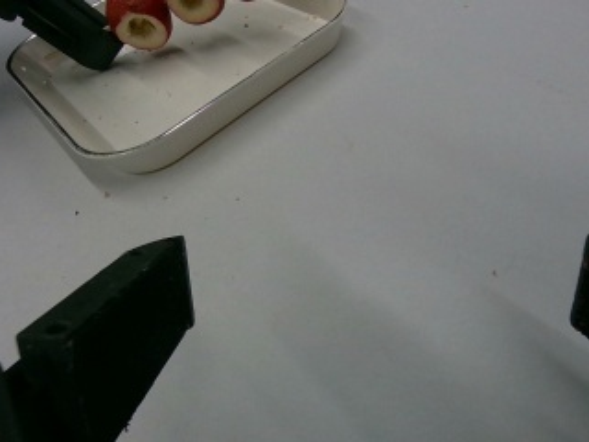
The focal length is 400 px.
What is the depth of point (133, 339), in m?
0.07
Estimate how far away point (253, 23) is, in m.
0.23
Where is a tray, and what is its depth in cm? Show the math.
Location: (230, 102)
Edges: (37, 114), (312, 65)
Apparent size = √((312 − 37)² + (114 − 65)²) = 279 px
Actual size ≈ 12.8 cm
Distance = focal length × actual size / apparent size = 400 × 12.8 / 279 = 18.4 cm
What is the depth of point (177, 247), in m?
0.09
